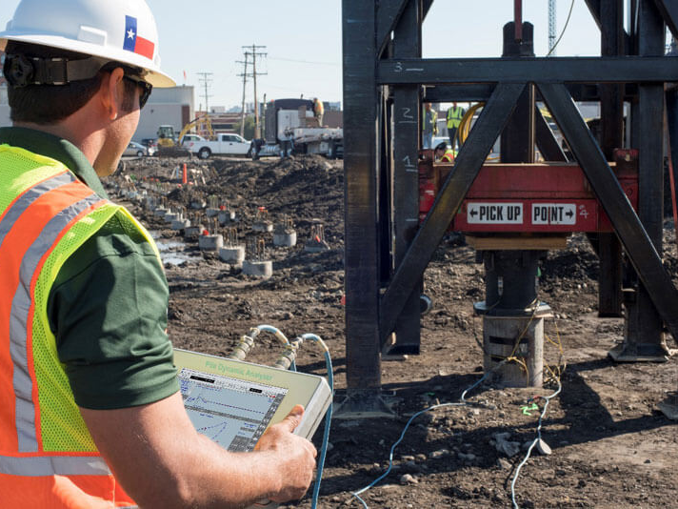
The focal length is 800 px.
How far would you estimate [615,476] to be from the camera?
4.60 m

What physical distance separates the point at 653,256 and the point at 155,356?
4.65m

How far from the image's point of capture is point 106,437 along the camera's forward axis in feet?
4.95

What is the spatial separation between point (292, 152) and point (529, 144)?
45202mm

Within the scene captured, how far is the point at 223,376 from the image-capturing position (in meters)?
2.25

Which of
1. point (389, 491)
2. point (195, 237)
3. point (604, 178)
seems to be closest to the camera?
point (389, 491)

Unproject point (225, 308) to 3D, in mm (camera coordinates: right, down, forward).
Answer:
(-1440, 681, 10141)

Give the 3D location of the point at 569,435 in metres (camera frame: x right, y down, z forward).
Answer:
(1.53, 1.20, 5.28)

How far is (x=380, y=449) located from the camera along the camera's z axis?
513cm

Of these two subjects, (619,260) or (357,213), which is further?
(619,260)

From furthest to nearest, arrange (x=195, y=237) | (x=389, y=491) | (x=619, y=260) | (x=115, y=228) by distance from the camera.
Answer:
(x=195, y=237) → (x=619, y=260) → (x=389, y=491) → (x=115, y=228)

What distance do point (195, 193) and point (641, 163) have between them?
23.9 meters

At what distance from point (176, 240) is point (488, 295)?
1352 cm

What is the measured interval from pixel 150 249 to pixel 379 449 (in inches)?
150

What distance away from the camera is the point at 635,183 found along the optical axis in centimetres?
564

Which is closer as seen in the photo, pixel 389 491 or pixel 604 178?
pixel 389 491

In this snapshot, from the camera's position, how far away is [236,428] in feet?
6.83

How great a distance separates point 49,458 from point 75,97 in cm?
77

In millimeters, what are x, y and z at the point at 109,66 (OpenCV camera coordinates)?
(-538, -442, 1886)

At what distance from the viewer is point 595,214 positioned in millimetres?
5660

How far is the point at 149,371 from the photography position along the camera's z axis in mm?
1508

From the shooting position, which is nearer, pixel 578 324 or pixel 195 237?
pixel 578 324

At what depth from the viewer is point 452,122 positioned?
22796 mm
